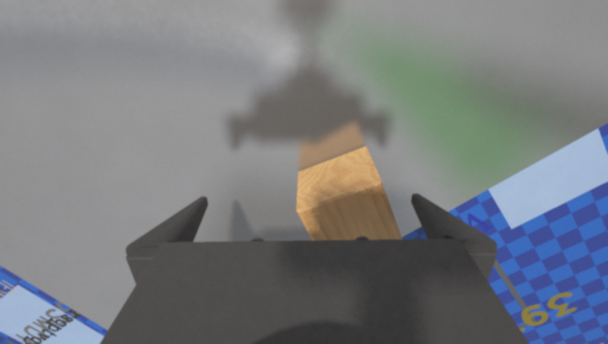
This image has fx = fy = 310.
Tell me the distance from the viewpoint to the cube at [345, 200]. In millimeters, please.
I'd estimate 140mm.
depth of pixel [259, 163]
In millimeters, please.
Maybe 177mm.
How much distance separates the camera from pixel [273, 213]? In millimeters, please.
Roughly 193mm.
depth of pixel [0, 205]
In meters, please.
Maybe 0.192m.
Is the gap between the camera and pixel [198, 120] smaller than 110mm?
no
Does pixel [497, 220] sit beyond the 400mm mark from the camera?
no
